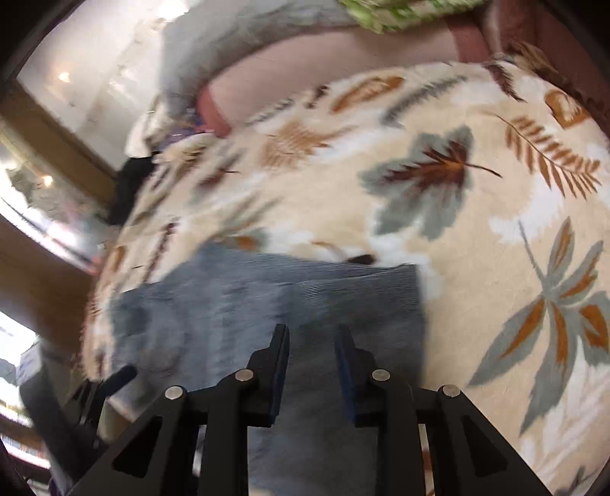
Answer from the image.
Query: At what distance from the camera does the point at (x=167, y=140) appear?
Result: 0.606 meters
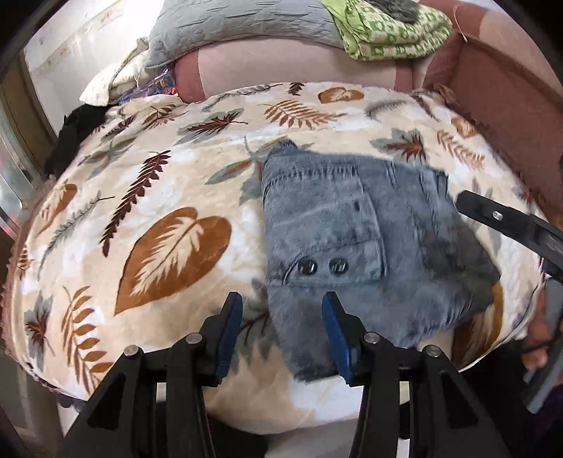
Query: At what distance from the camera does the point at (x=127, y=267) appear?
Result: 0.206 meters
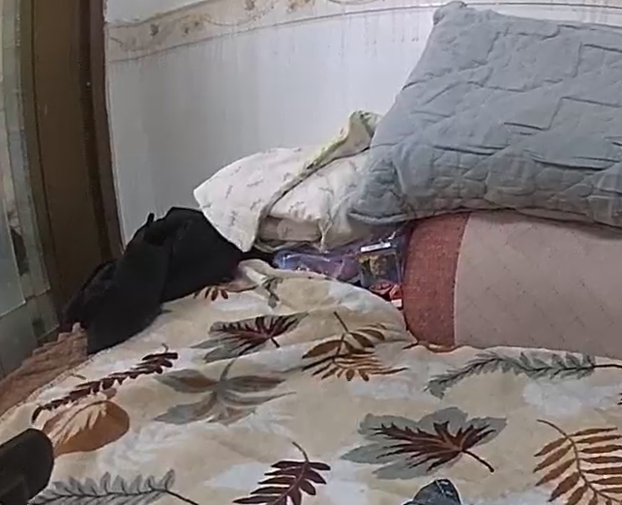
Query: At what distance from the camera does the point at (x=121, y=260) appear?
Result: 0.971 meters
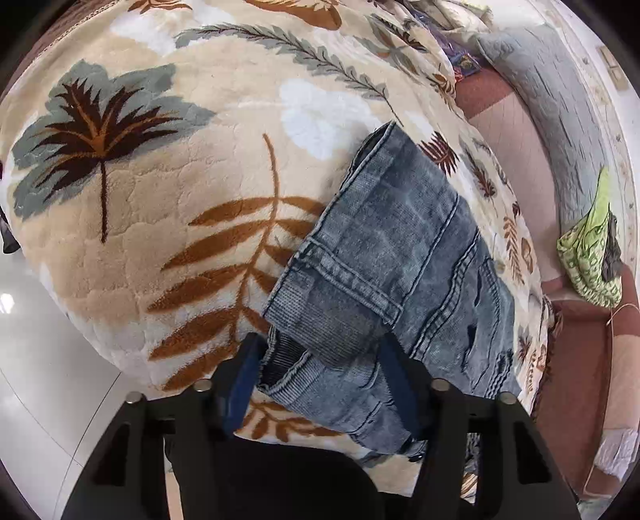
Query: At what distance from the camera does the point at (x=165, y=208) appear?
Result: 0.100 meters
